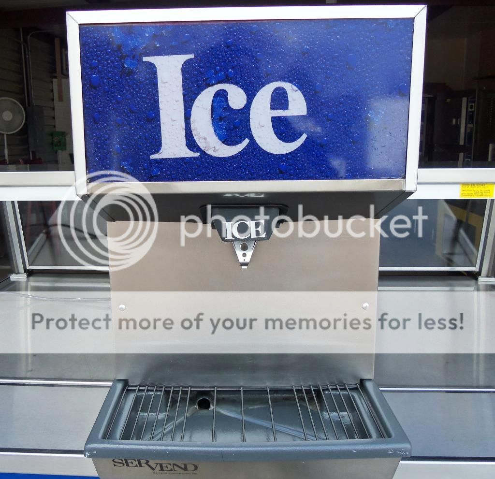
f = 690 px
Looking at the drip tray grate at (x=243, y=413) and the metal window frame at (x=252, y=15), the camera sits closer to the metal window frame.
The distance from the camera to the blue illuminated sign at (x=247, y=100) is 104.9 centimetres.
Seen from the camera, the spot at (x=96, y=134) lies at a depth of 106.9 centimetres.
